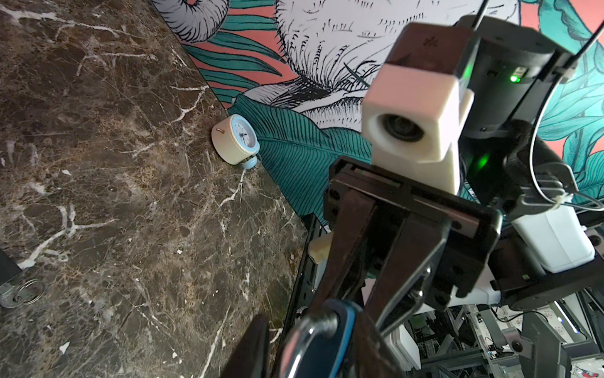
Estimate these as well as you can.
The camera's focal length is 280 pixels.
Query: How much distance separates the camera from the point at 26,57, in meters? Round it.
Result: ~0.32 meters
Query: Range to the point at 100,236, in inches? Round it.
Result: ~13 inches
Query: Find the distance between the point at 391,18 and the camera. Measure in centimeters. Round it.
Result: ~55 centimeters
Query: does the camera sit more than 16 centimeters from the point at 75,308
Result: yes
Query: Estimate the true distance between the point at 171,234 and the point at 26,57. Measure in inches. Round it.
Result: ~10 inches
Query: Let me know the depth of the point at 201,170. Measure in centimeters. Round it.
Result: ~49 centimeters
